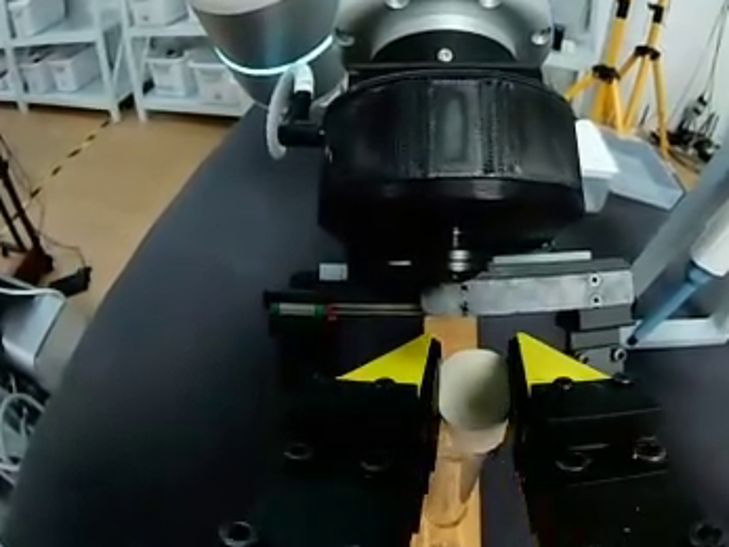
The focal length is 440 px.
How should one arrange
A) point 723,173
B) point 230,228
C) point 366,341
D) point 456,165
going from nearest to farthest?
point 456,165 < point 723,173 < point 366,341 < point 230,228

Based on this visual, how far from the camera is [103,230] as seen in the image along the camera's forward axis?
5.338 feet

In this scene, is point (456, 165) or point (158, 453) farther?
point (158, 453)

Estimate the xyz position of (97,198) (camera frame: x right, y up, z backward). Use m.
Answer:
(-1.251, 0.252, -1.761)

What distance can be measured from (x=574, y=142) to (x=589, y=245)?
41.1cm

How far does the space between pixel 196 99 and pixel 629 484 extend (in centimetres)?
239.5

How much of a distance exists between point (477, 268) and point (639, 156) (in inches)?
22.76

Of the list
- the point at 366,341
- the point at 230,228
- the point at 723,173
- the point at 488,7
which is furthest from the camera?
the point at 230,228

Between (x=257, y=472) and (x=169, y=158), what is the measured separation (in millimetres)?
1969

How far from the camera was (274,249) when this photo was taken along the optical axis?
470mm

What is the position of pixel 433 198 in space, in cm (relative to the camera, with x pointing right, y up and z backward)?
(1.3, 1.4, -8.5)

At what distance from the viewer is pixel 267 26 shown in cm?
21.6

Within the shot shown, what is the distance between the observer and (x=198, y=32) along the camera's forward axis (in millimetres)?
1785

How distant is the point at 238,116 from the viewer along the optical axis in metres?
2.173

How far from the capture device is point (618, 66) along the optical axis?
6.008 feet

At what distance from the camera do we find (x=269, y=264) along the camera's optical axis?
45.8 cm

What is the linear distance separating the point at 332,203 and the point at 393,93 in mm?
28

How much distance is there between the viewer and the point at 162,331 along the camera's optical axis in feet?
1.305

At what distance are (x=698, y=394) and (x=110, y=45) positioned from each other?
3032 millimetres

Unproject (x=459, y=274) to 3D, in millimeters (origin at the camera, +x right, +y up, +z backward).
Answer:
(24, 0, -110)

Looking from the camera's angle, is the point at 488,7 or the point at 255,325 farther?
the point at 255,325

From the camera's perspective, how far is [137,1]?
5.571ft
